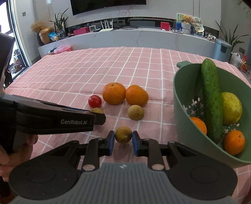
Prompt: What's the range from the camera to the cucumber at x=212, y=102? Round it.
Response: 14 cm.

Prompt: Along the viewing direction, how far away is the green bowl at x=185, y=119? Round it.
Response: 11 cm.

Prompt: Find the real distance, not the image one, between the cucumber at x=212, y=102 and the green bowl at x=185, y=119. Round it.
Response: 9 cm.

Prompt: Say the depth of pixel x=120, y=45. Round it.
Response: 153 cm.

Prompt: Measure the straight-line distance from pixel x=66, y=69 to pixel x=101, y=25. Round it.
Response: 161 cm.

Prompt: Pixel x=101, y=25 is how far from the camera? Round it.
Response: 152 cm.

Prompt: Tell me how much more distant pixel x=197, y=85 is than pixel x=210, y=83. Round it.
Response: 5 cm.

